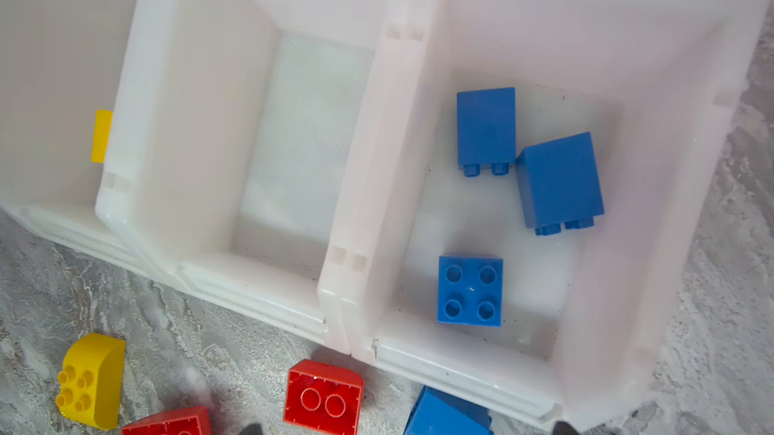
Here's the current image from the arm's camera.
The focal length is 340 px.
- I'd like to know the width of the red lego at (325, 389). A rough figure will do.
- about 5 centimetres
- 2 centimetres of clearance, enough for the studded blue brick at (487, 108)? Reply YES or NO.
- NO
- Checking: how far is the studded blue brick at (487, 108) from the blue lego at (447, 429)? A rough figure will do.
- about 17 centimetres
